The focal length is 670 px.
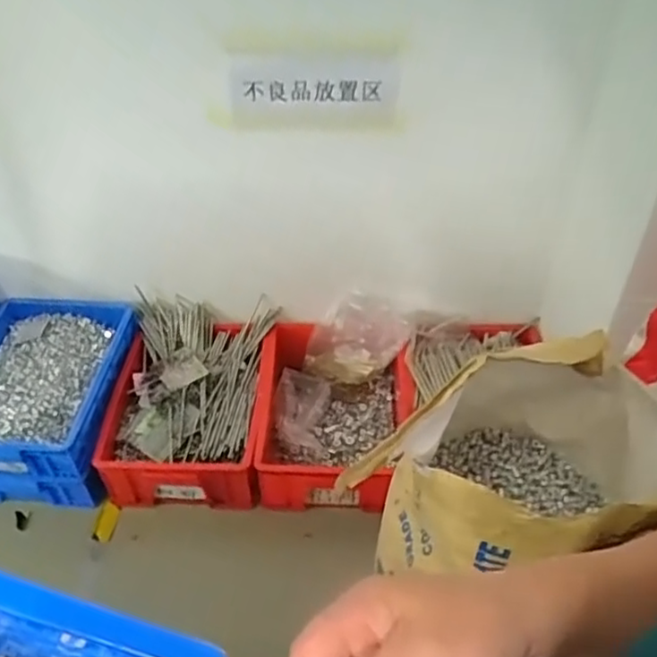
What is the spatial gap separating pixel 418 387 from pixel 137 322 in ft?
2.261

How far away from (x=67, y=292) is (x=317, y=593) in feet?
3.214

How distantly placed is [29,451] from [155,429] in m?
0.240

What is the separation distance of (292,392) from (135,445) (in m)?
0.384

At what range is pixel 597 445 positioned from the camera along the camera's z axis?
38.33 inches

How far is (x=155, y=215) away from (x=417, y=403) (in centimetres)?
83.7

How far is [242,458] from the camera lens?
132.6 cm

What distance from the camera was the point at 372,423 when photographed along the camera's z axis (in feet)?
4.945

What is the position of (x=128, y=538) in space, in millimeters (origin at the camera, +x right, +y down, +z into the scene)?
(-406, 426, 1357)

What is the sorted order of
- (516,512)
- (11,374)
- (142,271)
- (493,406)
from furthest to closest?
(142,271) → (11,374) → (493,406) → (516,512)

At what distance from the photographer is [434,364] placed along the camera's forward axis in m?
1.469

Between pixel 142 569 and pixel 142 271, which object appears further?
pixel 142 271

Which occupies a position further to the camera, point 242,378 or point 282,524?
point 242,378

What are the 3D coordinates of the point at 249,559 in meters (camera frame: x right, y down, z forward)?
(-0.159, 0.465, 1.344)

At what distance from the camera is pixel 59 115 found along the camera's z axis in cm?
139.4

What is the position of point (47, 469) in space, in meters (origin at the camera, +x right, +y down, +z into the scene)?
(-0.551, 0.277, 1.314)

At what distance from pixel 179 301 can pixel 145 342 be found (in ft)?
0.463

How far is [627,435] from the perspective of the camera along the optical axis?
3.054 ft

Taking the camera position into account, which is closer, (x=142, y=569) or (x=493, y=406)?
(x=493, y=406)

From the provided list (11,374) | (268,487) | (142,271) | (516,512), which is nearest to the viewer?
(516,512)

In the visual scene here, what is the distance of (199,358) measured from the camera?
152.1 cm

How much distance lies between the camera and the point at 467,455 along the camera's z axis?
106.2cm

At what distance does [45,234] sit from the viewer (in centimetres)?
175.2
